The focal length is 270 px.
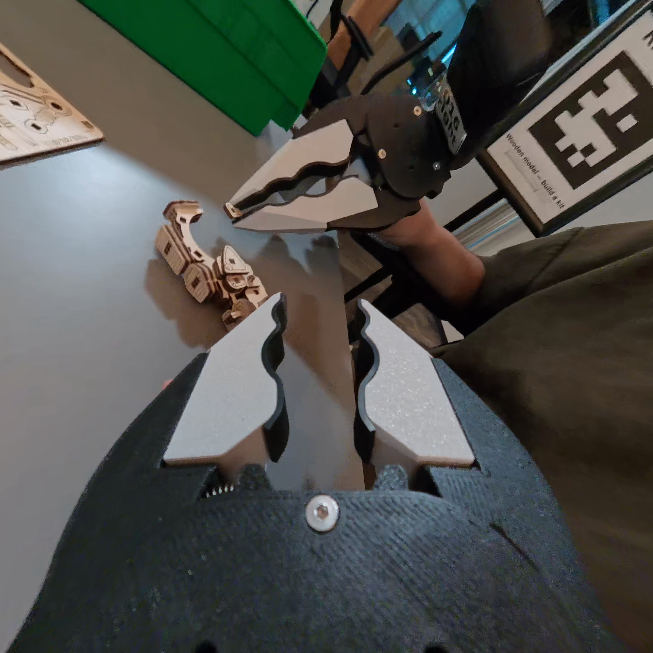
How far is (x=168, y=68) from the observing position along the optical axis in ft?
0.760

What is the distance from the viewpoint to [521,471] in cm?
6.1

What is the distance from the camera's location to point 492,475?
0.060 m

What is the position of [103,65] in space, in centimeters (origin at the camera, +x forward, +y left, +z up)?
(18.4, 15.0, 17.5)

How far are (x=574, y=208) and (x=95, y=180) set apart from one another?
74.0 centimetres

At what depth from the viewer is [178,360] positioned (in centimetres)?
13.6

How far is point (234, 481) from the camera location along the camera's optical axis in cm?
6.6

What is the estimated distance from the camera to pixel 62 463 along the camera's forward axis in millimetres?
94

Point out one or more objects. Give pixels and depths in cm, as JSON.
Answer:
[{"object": "partly built wooden model", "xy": [208, 268], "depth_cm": 14.5}, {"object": "grey table", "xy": [70, 318], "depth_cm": 11.3}, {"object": "framed marker sign", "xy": [583, 123], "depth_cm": 50.3}]

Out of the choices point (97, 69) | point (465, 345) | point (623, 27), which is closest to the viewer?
point (97, 69)

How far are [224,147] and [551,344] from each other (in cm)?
33.0

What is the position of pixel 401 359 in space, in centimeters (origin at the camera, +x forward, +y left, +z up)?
(9.2, -2.5, -1.1)

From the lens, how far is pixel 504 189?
1.901 feet

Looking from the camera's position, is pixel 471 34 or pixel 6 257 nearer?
pixel 6 257

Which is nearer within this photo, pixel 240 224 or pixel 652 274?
pixel 240 224

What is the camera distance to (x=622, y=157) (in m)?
0.492

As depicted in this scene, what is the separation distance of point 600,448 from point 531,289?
18.8 cm

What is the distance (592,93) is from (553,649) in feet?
2.568
